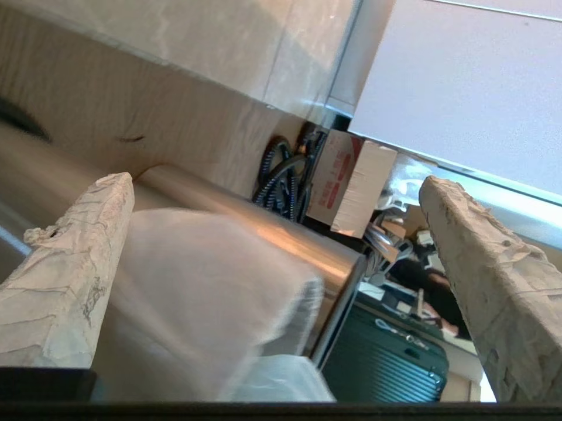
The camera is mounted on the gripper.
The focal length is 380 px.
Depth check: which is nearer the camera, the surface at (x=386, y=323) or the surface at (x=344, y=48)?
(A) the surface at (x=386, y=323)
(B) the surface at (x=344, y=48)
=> B
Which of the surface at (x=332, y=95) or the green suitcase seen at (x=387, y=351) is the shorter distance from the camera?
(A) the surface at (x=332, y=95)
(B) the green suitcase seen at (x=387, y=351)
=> A
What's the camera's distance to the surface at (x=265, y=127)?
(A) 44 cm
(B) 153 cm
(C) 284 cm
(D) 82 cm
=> D
